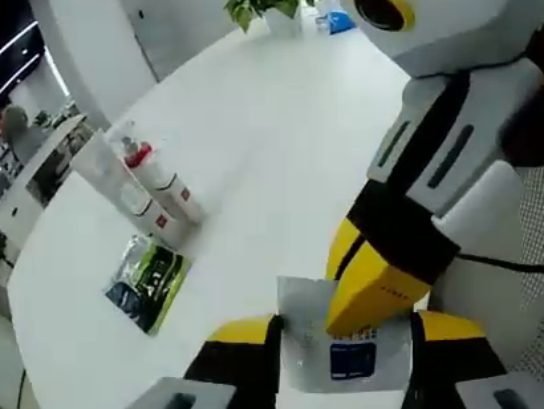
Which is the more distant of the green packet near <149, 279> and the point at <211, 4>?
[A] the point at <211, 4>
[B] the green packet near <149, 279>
[A]
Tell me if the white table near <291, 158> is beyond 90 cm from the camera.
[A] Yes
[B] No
[B]
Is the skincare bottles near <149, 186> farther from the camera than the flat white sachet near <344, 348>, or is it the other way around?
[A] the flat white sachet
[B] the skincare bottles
[B]
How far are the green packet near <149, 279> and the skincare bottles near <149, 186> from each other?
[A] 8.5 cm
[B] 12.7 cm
[B]
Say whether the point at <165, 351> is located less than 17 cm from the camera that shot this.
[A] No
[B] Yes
[A]
